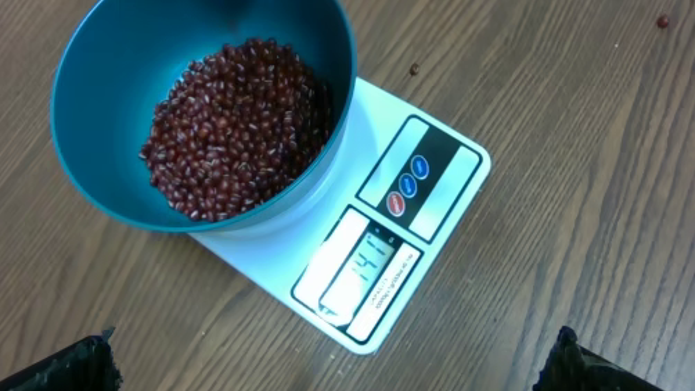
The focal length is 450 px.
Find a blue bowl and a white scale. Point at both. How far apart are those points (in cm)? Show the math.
Blue bowl: pixel (164, 21), depth: about 28.3 cm
White scale: pixel (339, 255), depth: about 27.8 cm
Offset in the image plane: about 18.5 cm
Depth offset = 28.3 - 27.8 = 0.5 cm
Total distance = sqrt(offset in the image plane^2 + depth offset^2) = sqrt(18.5^2 + 0.5^2) = 18.5 cm
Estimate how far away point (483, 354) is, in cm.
26.7
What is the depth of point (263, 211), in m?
0.209
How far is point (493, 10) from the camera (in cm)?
33.2
